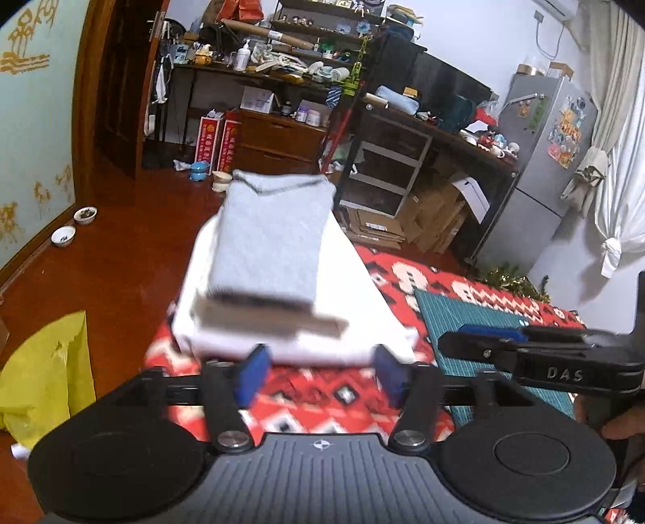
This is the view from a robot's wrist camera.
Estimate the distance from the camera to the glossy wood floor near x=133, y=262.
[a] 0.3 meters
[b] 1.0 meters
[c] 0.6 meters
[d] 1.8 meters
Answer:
[b] 1.0 meters
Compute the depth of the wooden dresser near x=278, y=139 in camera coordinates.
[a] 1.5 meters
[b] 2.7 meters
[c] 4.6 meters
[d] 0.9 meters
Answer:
[a] 1.5 meters
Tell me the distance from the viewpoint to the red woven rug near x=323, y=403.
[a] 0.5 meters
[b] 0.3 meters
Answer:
[b] 0.3 meters
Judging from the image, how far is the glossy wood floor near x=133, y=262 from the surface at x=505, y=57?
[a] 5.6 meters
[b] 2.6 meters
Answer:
[b] 2.6 meters
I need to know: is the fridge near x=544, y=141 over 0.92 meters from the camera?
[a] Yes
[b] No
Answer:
[a] Yes
